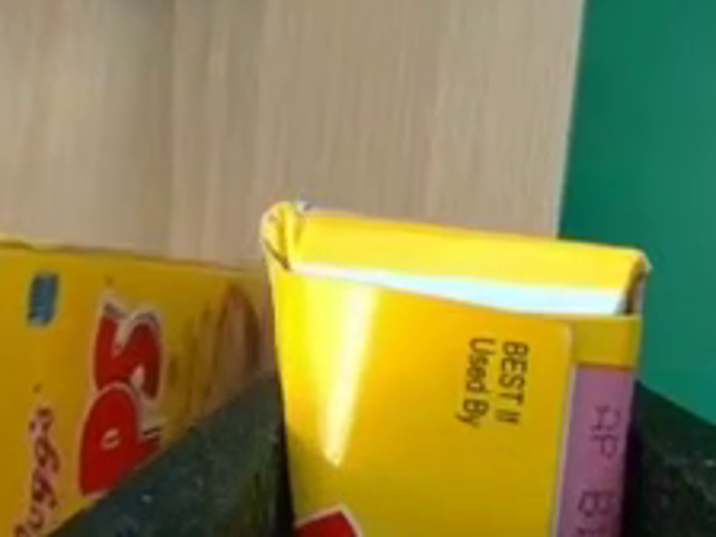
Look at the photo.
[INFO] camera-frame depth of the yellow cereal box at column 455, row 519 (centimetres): 8.6
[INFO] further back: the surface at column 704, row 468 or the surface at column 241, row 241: surface at column 241, row 241
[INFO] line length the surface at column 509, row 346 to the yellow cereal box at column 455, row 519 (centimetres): 1.5
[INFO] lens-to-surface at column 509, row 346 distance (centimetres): 8.6
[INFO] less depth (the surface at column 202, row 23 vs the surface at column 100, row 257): surface at column 100, row 257
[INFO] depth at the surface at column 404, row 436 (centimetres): 8.7
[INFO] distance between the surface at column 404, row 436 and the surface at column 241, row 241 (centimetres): 15.0
